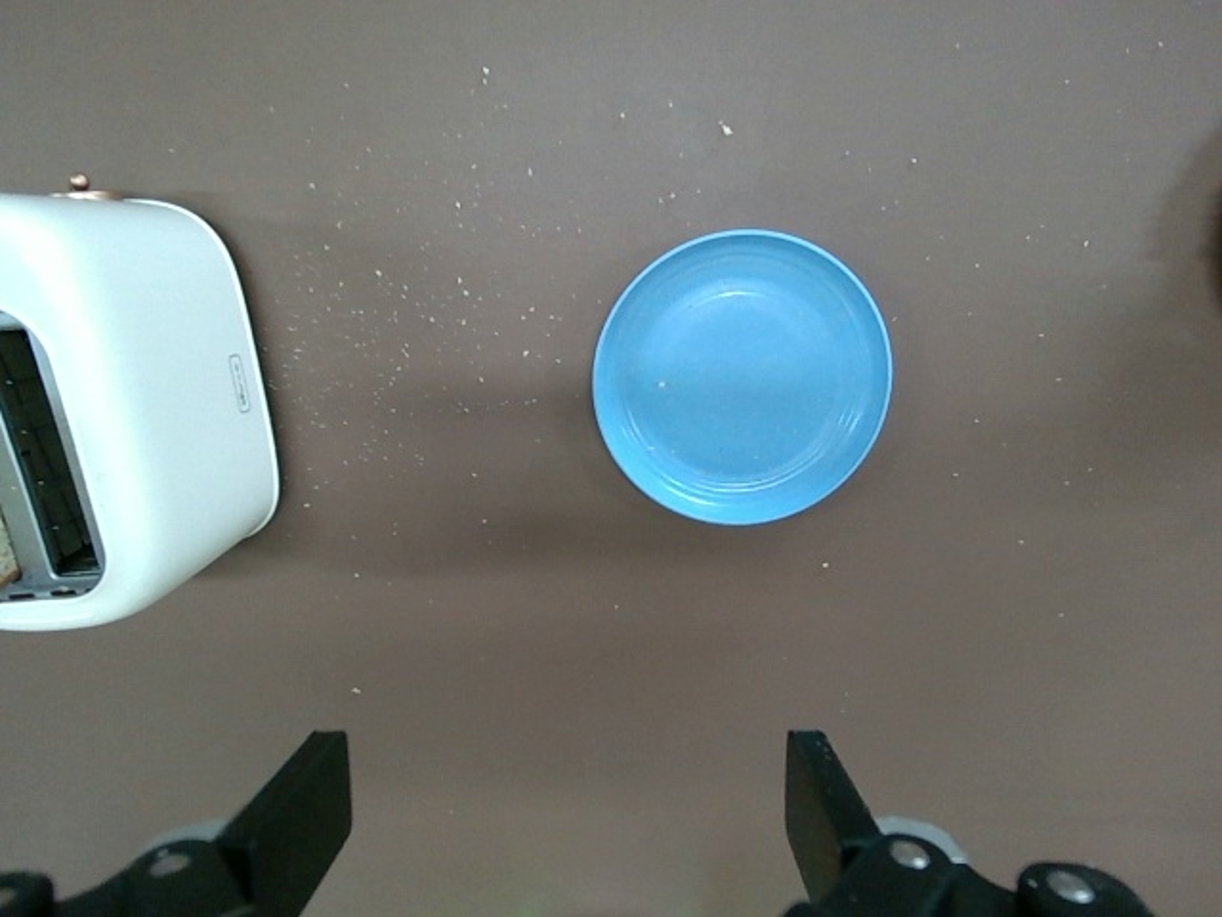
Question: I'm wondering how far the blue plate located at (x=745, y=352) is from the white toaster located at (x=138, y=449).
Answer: 361 mm

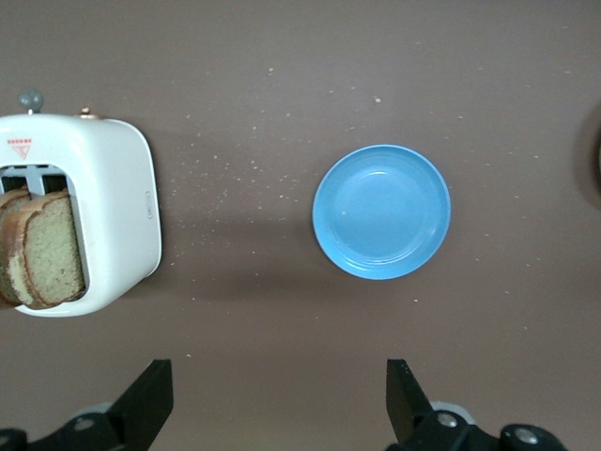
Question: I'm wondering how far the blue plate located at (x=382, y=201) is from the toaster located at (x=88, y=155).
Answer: 377 mm

